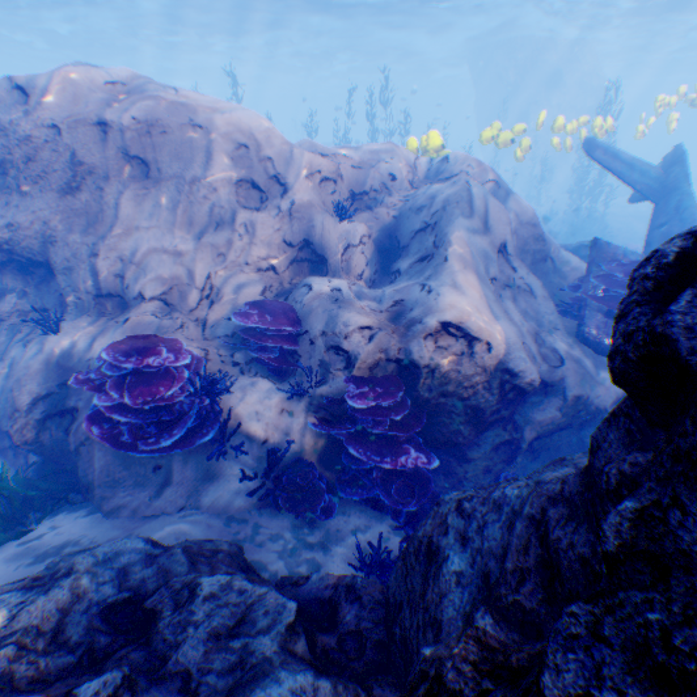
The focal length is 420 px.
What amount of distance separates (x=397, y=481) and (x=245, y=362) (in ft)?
9.00

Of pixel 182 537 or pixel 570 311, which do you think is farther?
pixel 570 311

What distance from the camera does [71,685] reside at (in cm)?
236

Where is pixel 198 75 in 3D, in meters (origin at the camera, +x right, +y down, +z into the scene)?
(-19.57, -35.59, 51.97)

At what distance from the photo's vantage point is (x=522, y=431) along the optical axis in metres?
6.30

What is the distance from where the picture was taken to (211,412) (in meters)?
4.95

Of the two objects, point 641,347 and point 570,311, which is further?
point 570,311

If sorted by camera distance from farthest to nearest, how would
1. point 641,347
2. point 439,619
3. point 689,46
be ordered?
1. point 689,46
2. point 439,619
3. point 641,347

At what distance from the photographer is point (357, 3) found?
25.9 meters

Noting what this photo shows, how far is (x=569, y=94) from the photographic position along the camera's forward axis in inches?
1427

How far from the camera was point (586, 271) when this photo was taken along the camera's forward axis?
823 centimetres

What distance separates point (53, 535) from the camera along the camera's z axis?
15.1 ft

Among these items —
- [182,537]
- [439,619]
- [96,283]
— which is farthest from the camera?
[96,283]

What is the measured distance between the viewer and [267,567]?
146 inches

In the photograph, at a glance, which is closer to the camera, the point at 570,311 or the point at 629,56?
the point at 570,311

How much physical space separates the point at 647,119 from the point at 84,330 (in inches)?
807

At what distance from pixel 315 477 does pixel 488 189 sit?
22.9ft

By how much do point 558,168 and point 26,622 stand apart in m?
46.3

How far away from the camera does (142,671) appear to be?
2.47 meters

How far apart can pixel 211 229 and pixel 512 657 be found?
273 inches

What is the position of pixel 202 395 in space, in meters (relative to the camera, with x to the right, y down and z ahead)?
(-1.69, 0.52, 4.80)

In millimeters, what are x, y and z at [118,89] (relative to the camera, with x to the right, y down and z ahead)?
(-4120, -4636, 7116)

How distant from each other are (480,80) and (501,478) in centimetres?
4563
